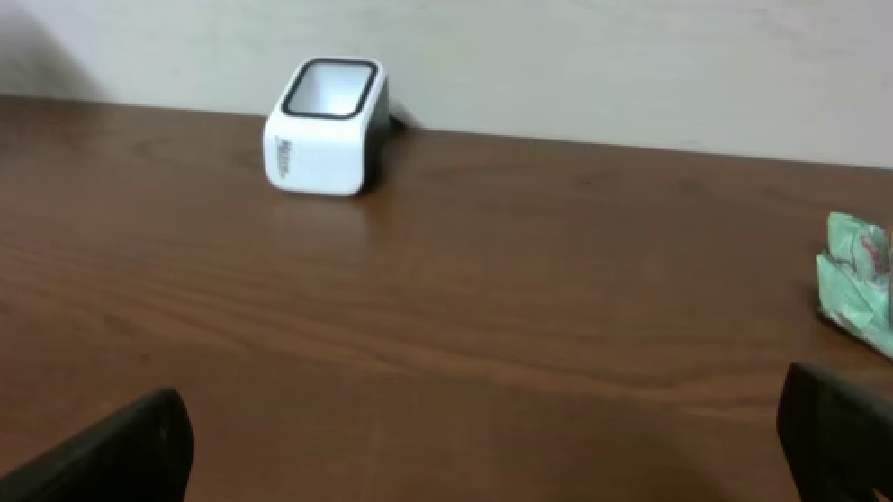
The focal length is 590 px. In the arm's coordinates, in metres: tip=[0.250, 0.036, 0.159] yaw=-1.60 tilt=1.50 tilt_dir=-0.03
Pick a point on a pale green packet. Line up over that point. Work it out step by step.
Pale green packet: at (854, 261)
Spot straight below the gripper: below the picture
Gap right in the picture ≈ 0.251 m
Gap up in the picture ≈ 0.250 m
Picture right, in the arm's axes = (cos(yaw), sin(yaw)) = (cos(-1.60), sin(-1.60)) = (-0.029, -1.000)
Picture up, in the arm's axes = (-sin(yaw), cos(yaw)) = (1.000, -0.029)
Move = gap right * picture right + gap up * picture up = 0.251 * (-0.029, -1.000) + 0.250 * (1.000, -0.029) = (0.243, -0.258) m
New position = tip + move = (0.250, 0.036) + (0.243, -0.258) = (0.493, -0.222) m
Length of the move = sqrt(0.243^2 + (-0.258)^2) = 0.354 m
Lined up to begin with (within 0.02 m)? 0.354 >= 0.02, so no
